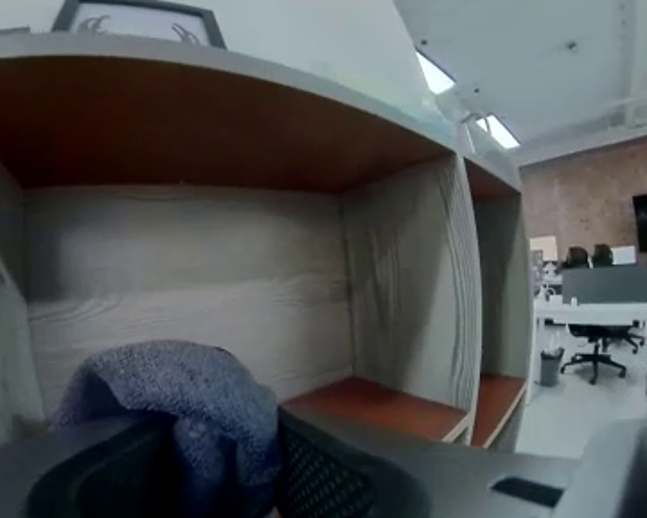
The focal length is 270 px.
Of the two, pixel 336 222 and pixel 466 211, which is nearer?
pixel 466 211

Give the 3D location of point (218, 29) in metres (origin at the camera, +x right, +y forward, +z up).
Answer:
(-0.087, 0.216, 0.236)

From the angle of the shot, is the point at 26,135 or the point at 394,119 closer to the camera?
the point at 26,135

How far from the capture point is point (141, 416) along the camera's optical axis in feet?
0.221

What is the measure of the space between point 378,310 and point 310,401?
0.366ft

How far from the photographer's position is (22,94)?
0.050 m

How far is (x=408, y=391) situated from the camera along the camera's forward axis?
0.255 metres

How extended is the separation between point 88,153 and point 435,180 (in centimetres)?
25.1

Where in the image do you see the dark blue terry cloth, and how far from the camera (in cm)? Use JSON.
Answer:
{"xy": [184, 419], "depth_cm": 7.0}

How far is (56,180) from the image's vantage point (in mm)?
120

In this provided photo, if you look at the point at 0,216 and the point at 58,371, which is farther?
the point at 58,371

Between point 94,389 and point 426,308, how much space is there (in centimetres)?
24.4

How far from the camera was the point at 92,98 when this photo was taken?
0.235ft

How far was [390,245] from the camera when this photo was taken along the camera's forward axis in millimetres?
268

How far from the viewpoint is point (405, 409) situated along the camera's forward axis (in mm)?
226

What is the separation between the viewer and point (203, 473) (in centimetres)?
7.1

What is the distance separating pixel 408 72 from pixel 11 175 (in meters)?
0.621

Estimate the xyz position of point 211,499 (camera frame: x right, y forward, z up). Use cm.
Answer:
(-3.4, 7.2, -8.8)
